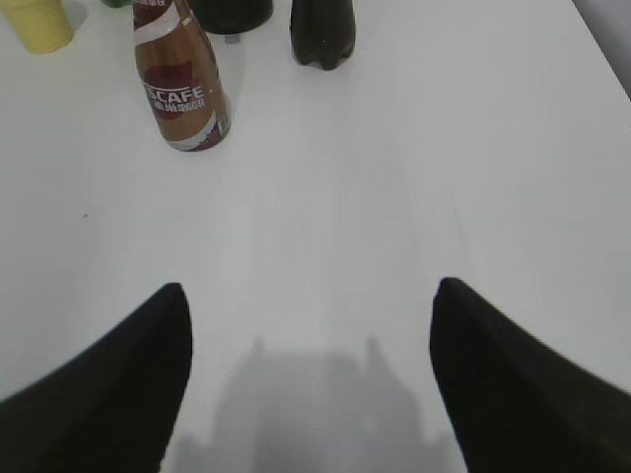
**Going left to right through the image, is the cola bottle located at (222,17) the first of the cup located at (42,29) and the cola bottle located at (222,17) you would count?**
No

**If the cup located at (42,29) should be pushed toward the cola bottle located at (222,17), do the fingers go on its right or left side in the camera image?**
Left

